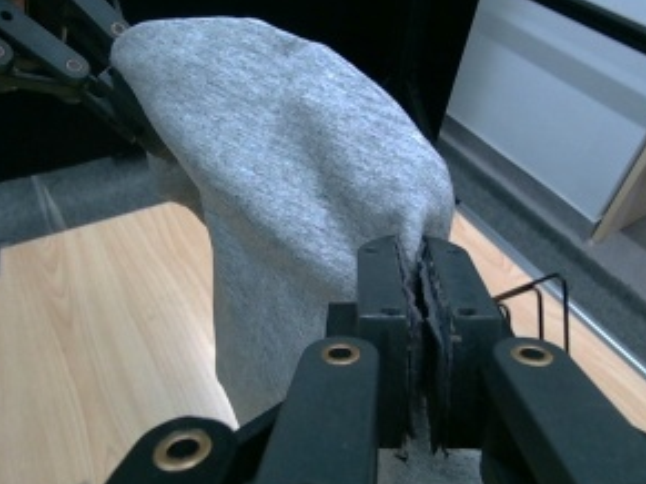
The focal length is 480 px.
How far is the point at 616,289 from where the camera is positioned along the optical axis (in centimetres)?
133.9

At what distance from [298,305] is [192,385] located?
346mm

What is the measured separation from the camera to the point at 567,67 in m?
1.359

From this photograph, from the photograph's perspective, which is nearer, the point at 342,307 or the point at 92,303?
the point at 342,307

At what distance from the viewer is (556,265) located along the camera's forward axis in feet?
4.585

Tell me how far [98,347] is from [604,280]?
1.375 metres

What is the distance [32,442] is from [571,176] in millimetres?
1518

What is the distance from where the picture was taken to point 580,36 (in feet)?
4.247

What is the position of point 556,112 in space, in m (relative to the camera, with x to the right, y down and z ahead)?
(0.725, -0.404, 1.438)

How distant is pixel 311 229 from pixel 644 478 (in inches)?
3.60

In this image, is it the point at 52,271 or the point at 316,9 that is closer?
the point at 52,271

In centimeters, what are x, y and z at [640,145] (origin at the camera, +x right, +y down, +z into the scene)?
(87.2, -26.6, 124.6)

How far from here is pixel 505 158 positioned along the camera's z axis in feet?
5.497

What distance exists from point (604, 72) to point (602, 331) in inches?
28.08

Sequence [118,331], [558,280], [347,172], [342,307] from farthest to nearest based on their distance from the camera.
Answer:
[558,280] → [118,331] → [347,172] → [342,307]

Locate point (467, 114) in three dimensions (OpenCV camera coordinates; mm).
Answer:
(543, -479, 1770)

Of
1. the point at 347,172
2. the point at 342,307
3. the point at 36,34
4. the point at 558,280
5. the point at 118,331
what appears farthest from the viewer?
the point at 558,280

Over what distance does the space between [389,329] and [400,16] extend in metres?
1.525

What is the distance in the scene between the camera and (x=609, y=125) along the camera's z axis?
1.306 m

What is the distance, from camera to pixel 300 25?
4.468ft

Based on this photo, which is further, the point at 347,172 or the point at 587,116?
the point at 587,116

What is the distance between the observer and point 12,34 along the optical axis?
17.8cm

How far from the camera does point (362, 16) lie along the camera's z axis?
1.429 m
